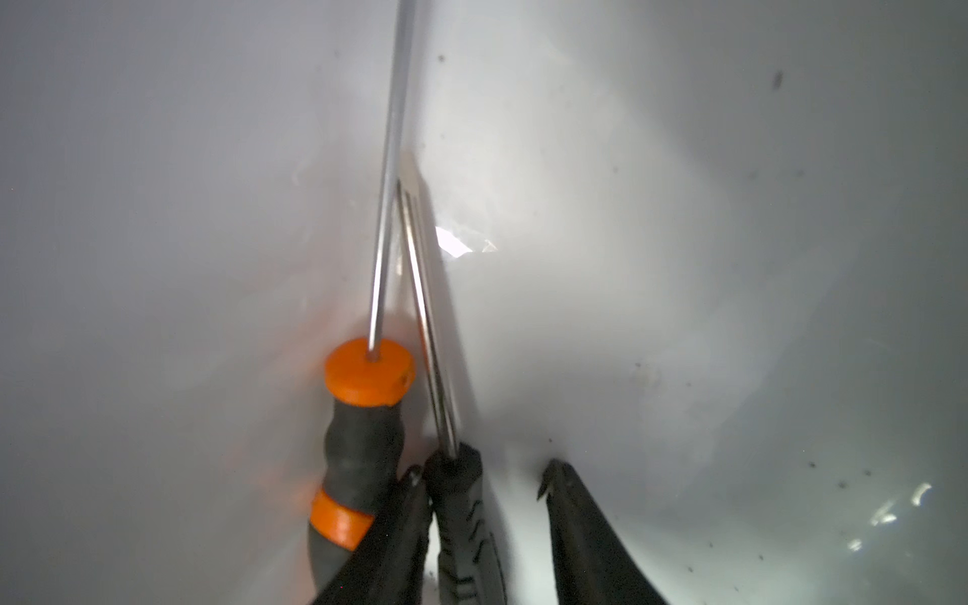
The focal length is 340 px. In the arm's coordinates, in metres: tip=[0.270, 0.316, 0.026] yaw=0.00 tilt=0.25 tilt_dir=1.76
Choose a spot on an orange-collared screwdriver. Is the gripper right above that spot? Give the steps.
Orange-collared screwdriver: at (366, 419)
Going straight down, the gripper lands at: (488, 469)
Gap right in the image: about -0.031 m
Gap up in the image: about 0.023 m
Image right, in the arm's axes = (cos(yaw), sin(yaw)) = (cos(0.00), sin(0.00)) = (1.000, 0.000)
Image up, in the arm's axes = (-sin(yaw), cos(yaw)) = (0.000, 1.000)
Move = gap right * image right + gap up * image up = -0.031 * (1.000, 0.000) + 0.023 * (0.000, 1.000) = (-0.031, 0.023) m
Target = tip + move = (0.270, 0.316) + (-0.031, 0.023) = (0.239, 0.339) m
Distance to move = sqrt((-0.031)^2 + 0.023^2) = 0.039 m
Lined up (within 0.02 m)? 0.039 >= 0.02, so no
